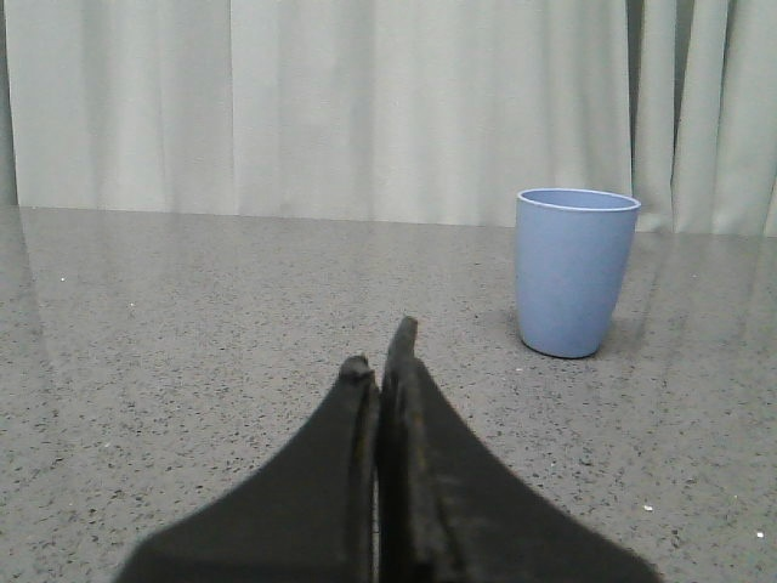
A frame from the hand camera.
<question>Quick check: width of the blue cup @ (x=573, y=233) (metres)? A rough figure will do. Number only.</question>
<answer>0.07</answer>
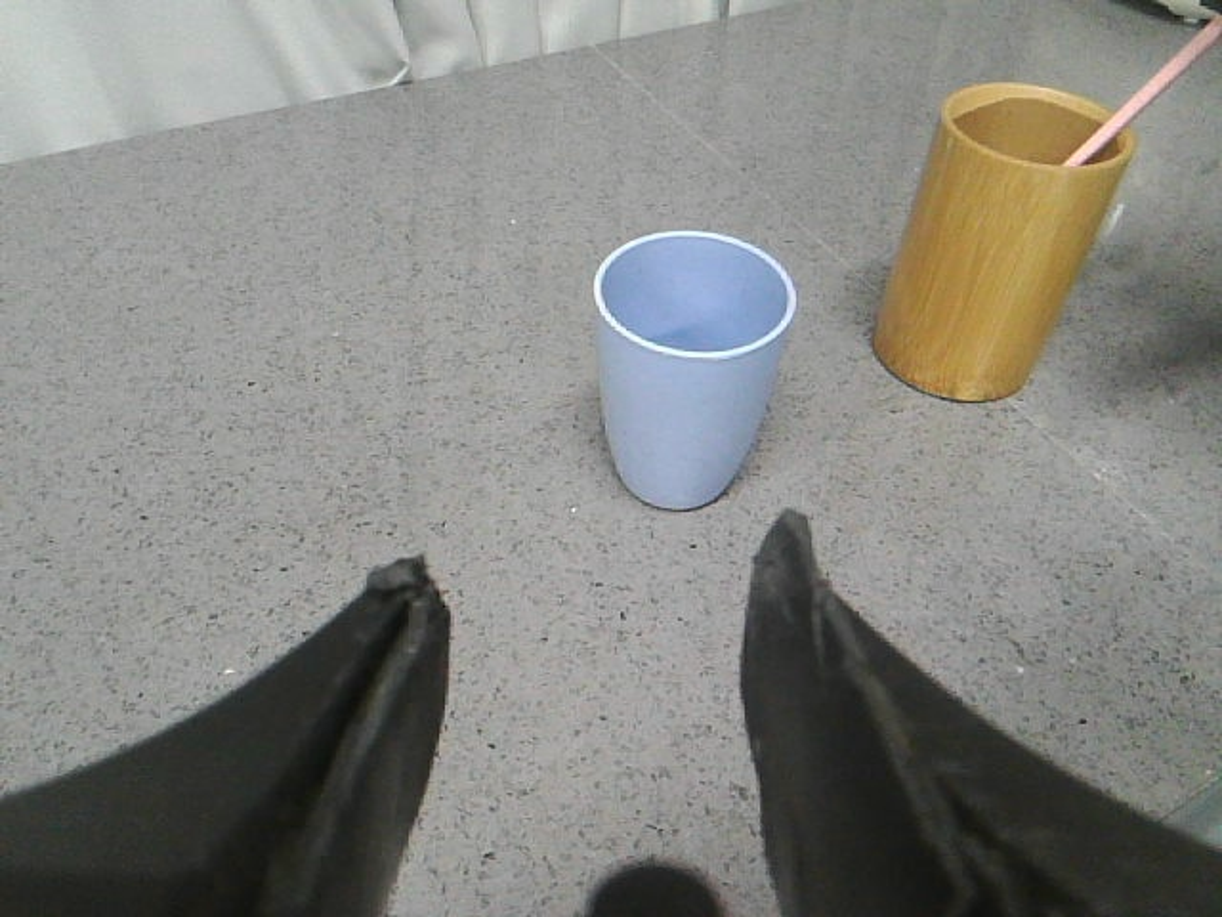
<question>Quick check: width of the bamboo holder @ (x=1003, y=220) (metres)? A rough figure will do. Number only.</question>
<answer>0.08</answer>
